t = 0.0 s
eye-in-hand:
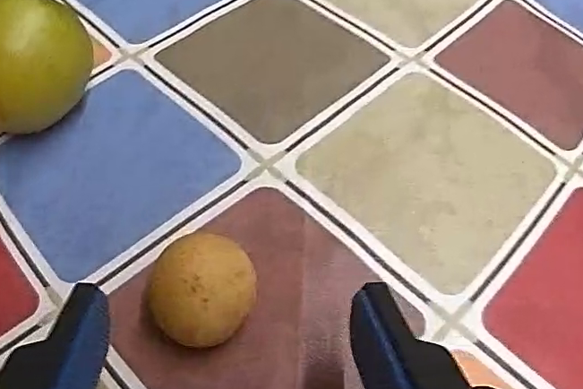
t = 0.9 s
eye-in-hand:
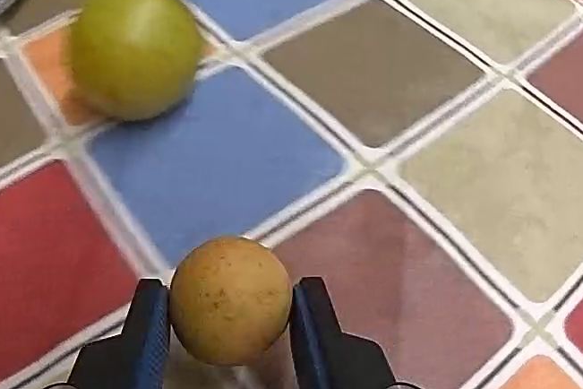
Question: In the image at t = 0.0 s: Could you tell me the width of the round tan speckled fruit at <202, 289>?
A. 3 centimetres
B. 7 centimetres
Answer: A. 3 centimetres

